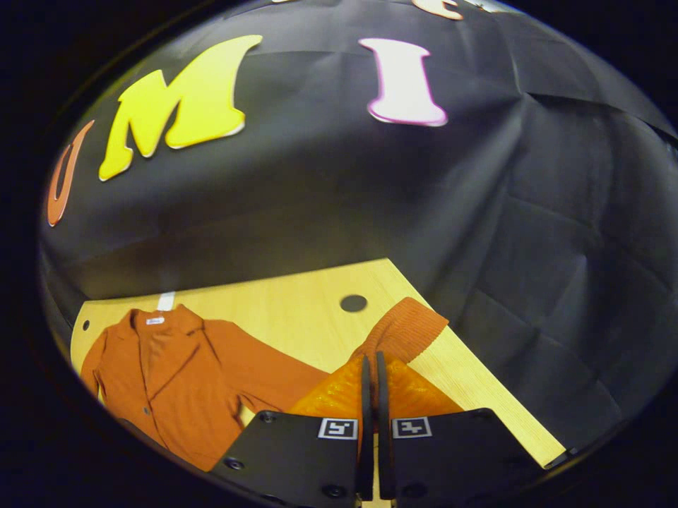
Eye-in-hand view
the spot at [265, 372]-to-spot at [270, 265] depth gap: 9 inches
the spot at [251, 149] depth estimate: 13 inches
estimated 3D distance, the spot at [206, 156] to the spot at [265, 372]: 16 inches
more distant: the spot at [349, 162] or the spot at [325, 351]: the spot at [349, 162]
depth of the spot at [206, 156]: 12 inches
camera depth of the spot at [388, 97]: 13 inches
